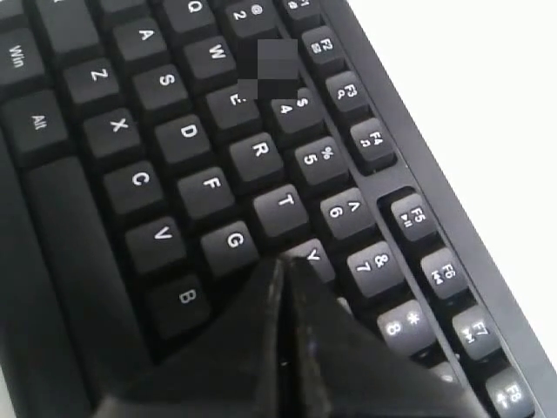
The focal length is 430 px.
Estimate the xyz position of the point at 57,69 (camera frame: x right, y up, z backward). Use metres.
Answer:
(-0.071, 0.039, -0.139)

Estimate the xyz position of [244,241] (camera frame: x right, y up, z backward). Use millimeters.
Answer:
(-10, -15, -129)

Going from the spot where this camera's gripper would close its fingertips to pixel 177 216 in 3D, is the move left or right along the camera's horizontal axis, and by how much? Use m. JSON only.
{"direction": "left", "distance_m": 0.032}

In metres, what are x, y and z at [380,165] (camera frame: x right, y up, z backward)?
(0.034, 0.008, -0.142)

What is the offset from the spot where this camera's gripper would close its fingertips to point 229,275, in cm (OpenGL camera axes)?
(-1.6, 0.9, -0.6)

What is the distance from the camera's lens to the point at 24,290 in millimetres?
122

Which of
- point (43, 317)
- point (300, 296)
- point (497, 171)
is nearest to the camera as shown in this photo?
point (300, 296)

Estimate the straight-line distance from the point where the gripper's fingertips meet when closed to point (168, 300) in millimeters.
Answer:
33

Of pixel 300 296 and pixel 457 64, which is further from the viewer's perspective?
pixel 457 64

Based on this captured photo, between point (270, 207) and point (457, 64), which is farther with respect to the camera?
point (457, 64)

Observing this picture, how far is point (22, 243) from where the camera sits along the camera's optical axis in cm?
12.5

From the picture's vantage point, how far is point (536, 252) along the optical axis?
168 mm

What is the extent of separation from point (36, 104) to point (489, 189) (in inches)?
6.52

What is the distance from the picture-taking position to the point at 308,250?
0.426ft

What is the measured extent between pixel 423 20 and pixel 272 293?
0.498 feet

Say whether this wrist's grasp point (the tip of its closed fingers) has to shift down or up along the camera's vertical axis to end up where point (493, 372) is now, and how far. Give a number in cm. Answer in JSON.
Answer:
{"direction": "down", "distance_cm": 1.9}

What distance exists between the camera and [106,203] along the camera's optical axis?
129 mm

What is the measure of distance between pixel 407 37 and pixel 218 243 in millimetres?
125

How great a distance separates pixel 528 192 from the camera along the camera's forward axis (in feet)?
0.572

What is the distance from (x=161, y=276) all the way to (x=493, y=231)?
125mm

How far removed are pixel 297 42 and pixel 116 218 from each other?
8.4 cm

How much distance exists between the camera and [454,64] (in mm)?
186

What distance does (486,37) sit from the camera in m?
0.193

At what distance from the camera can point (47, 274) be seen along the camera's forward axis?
12.3 cm

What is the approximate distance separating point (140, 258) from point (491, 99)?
15.5 cm

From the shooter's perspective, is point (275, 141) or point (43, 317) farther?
point (275, 141)

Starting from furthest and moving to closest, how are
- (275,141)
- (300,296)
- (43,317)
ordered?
1. (275,141)
2. (43,317)
3. (300,296)
